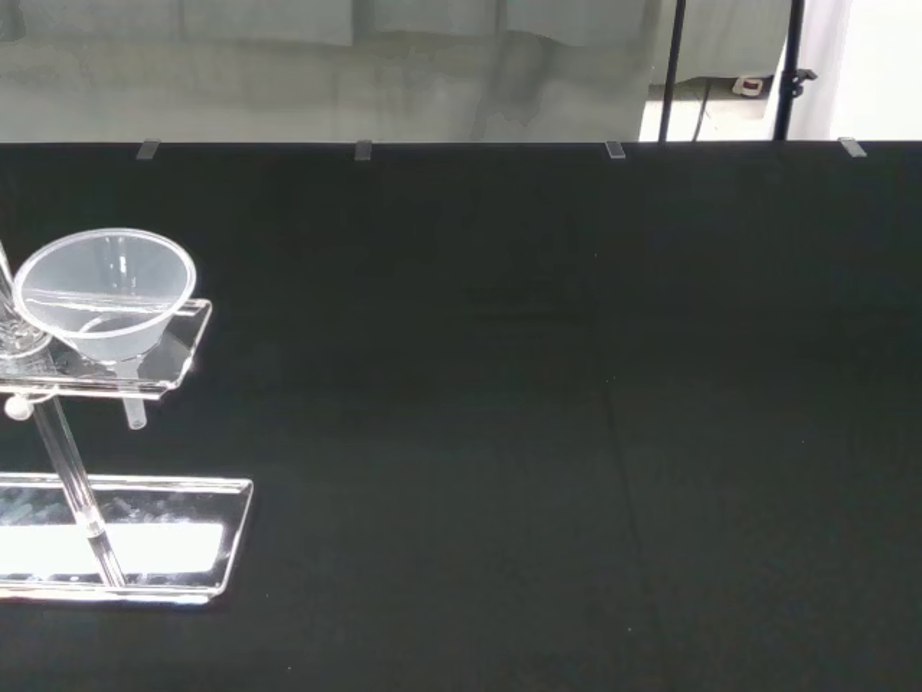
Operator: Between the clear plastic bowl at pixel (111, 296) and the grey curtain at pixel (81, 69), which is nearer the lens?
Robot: The clear plastic bowl
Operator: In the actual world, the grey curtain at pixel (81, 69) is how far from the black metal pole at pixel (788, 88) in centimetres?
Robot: ~106.7 centimeters
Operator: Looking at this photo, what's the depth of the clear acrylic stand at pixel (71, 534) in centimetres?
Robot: ~60.1 centimeters
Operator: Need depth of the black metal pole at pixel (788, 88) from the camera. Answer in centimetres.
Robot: ~137.3 centimeters
